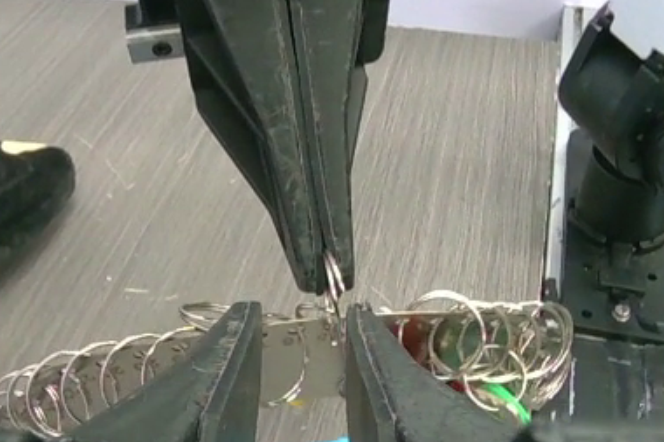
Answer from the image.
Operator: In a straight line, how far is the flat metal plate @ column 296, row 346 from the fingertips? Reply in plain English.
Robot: Straight-line range from the fingertips to the flat metal plate @ column 296, row 346: 2.3 centimetres.
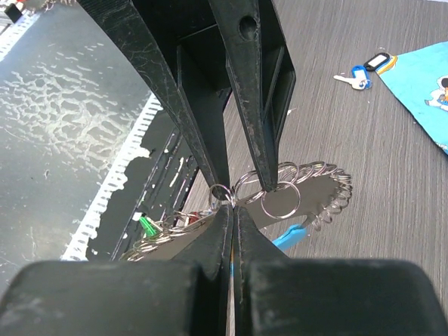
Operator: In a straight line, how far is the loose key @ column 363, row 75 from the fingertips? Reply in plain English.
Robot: Straight-line range from the fingertips to the loose key @ column 363, row 75: 43.6 centimetres.
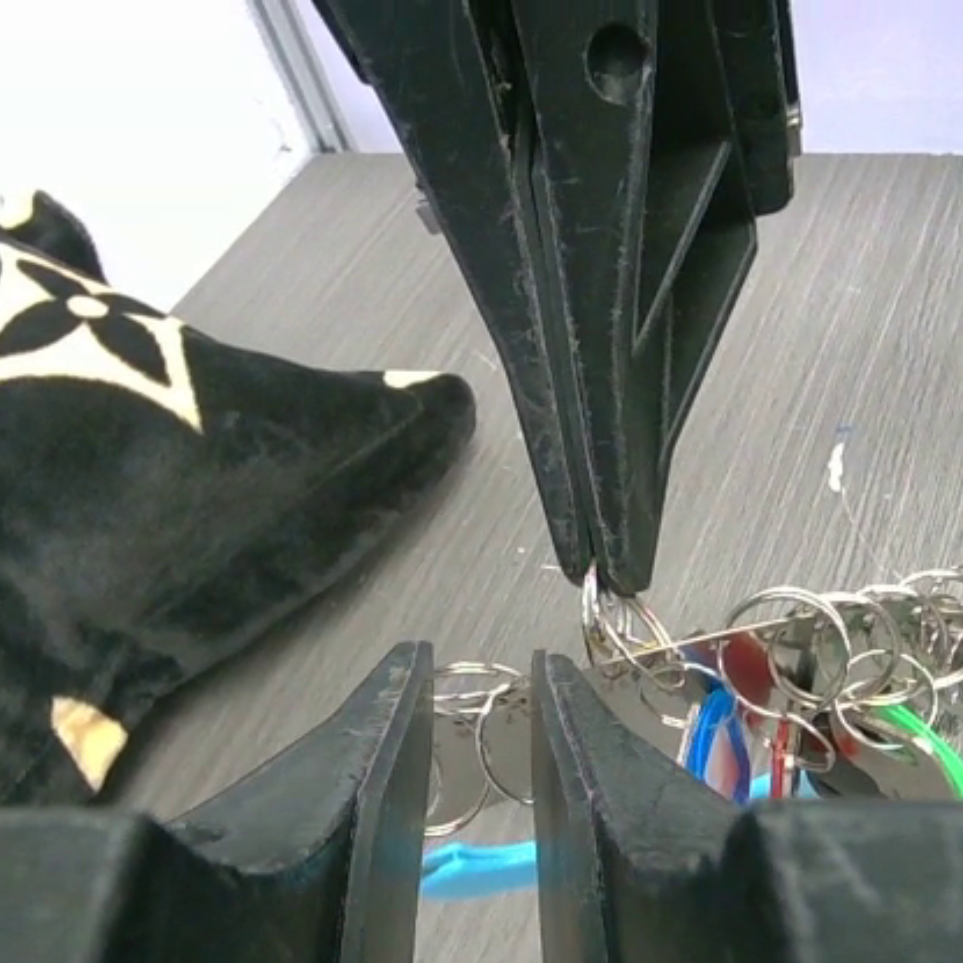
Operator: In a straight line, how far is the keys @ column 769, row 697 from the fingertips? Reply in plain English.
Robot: Straight-line range from the fingertips to the keys @ column 769, row 697: 5.5 centimetres.
